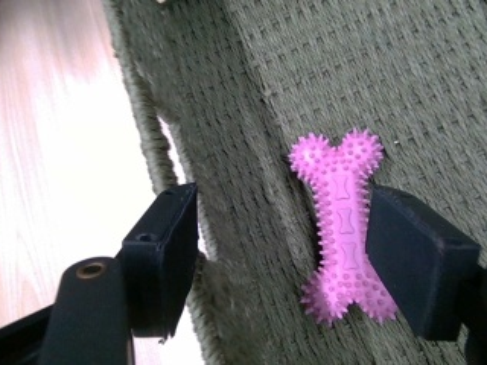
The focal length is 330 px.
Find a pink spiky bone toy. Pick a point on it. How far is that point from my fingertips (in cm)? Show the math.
Where the fingertips would meet: at (276, 201), depth ≈ 11.2 cm
Pink spiky bone toy: at (335, 169), depth ≈ 20.3 cm
Forward = object depth − fingertip depth = 20.3 − 11.2 = 9.1 cm
Right of the fingertips ≈ 4.3 cm
Down from the fingertips ≈ -1.4 cm
Total distance = √(forward² + right² + down²) = √(9.1² + 4.3² + (-1.4)²) = 10.2 cm
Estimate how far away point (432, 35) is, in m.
0.240
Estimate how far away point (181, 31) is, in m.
0.281
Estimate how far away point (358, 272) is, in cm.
18.9
